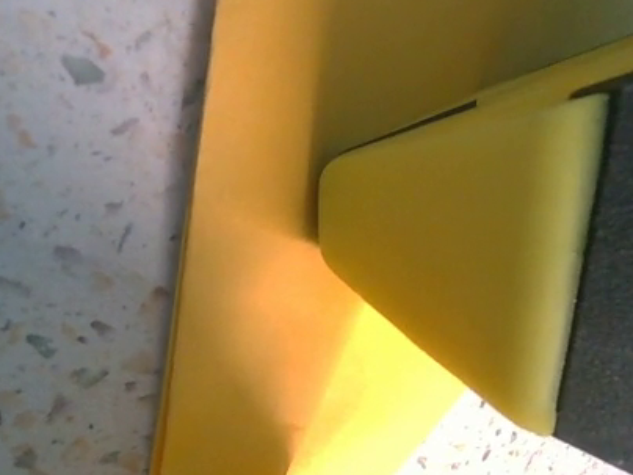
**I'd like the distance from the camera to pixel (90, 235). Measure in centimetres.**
about 6.9 centimetres

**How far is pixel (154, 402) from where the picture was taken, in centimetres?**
about 8.0 centimetres

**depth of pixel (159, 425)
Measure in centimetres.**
about 8.1 centimetres

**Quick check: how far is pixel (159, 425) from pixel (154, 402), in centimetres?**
about 0.4 centimetres

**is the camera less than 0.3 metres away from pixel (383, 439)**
yep

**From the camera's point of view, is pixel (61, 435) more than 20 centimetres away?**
nope

